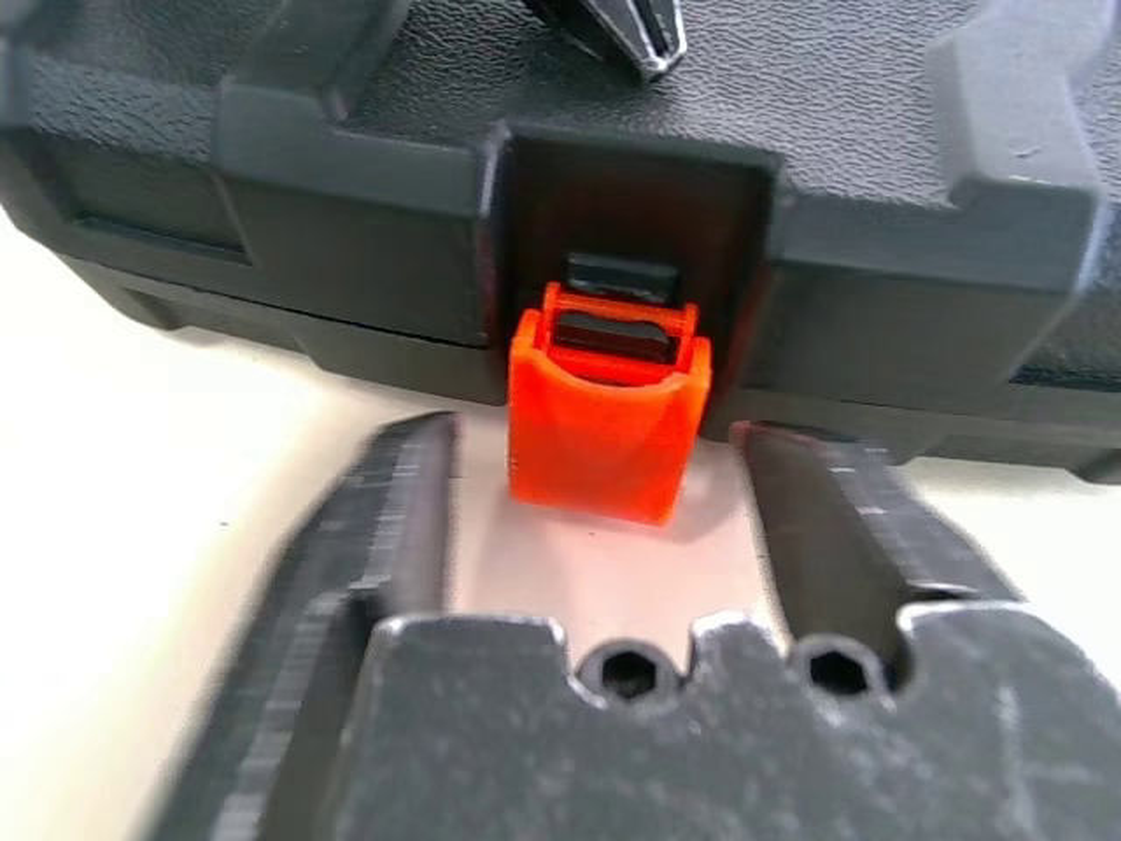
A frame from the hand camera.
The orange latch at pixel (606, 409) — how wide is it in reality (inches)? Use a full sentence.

From the image, the width of the orange latch at pixel (606, 409) is estimated at 1.1 inches.

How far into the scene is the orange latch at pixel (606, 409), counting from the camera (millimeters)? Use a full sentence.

The orange latch at pixel (606, 409) lies at roughly 100 millimeters from the camera.

